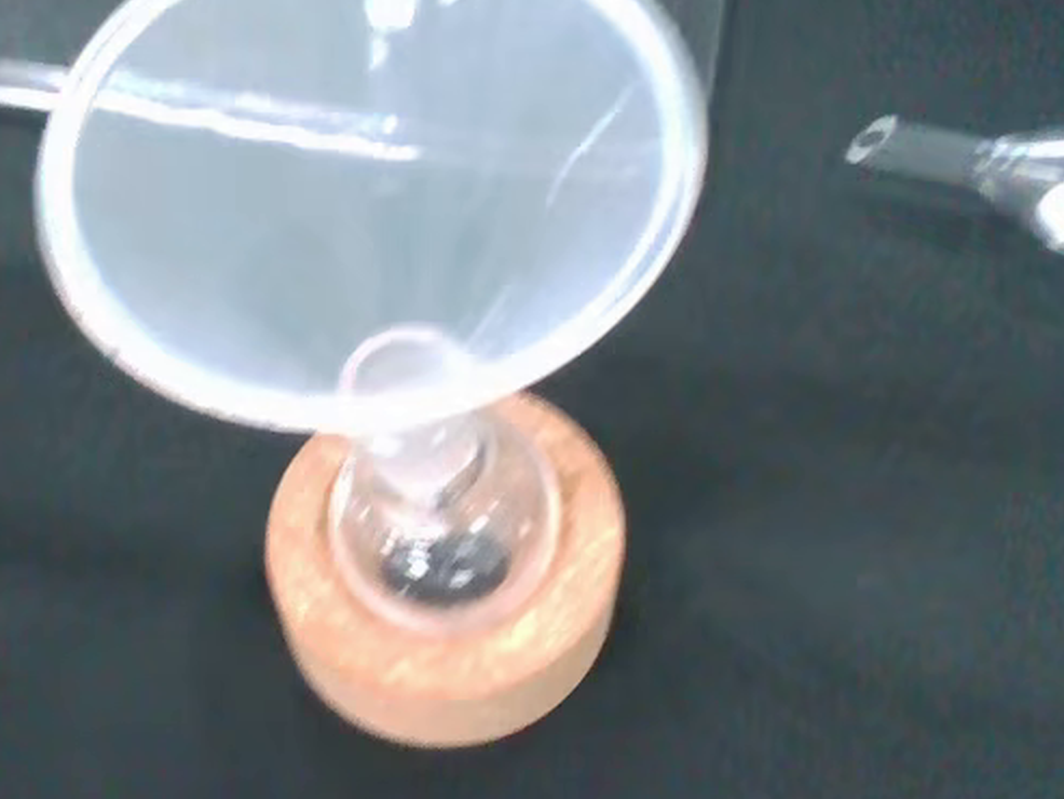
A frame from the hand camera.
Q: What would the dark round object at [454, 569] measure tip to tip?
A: It's about 2.6 centimeters long.
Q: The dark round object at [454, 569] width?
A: It measures about 1.5 centimeters.
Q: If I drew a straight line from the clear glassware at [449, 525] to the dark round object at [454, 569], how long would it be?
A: Estimated: 1.1 centimeters.
